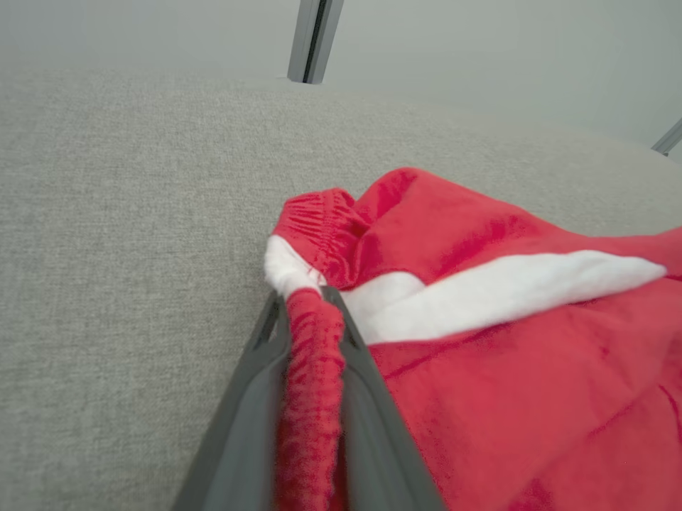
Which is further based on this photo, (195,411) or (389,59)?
(389,59)

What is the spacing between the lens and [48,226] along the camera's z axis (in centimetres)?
13.0

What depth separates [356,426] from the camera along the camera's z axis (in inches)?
2.52

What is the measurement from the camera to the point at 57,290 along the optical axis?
11.4 cm

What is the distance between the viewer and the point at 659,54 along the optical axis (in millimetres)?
778

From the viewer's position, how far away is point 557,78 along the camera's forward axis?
76.5 cm

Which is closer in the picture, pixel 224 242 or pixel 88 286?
pixel 88 286

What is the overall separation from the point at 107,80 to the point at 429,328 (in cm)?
26.1

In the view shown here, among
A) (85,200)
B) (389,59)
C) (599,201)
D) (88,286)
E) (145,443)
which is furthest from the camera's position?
(389,59)

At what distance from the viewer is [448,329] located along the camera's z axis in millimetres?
111

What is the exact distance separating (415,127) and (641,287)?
20.1 cm

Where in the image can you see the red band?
(315,354)

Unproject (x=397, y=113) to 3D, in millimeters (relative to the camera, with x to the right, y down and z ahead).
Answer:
(49, -125, 316)

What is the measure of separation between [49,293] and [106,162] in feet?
0.26

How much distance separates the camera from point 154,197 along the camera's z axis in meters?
0.16

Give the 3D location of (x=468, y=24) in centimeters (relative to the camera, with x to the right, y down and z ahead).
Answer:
(22.2, -40.4, 63.1)

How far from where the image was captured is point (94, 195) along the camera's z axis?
0.15 m

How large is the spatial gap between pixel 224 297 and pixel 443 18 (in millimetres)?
676
